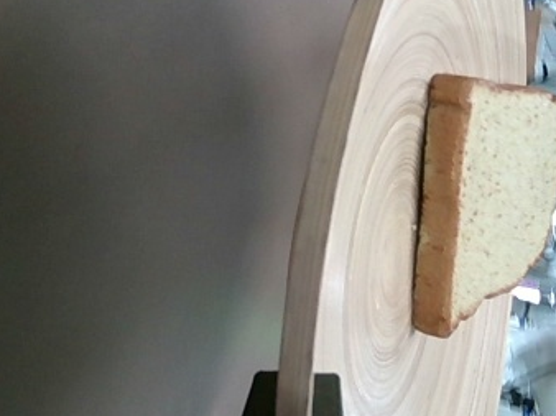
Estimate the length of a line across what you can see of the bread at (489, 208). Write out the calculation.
Actual span ≈ 8.9 cm
Edge pixels: (482, 300), (499, 86)
Apparent span = √((499 - 482)² + (300 - 86)²) = 215 px
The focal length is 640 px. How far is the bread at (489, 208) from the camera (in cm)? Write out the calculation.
Distance from the camera = focal length · actual span / apparent span = 640 · 8.9 / 215 = 26.5 cm
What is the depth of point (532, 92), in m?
0.265
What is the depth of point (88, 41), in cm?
24.2
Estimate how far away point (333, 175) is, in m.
0.138
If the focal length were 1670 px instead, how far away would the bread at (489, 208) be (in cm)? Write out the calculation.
Distance from the camera = focal length · actual span / apparent span = 1670 · 8.9 / 215 = 69.1 cm
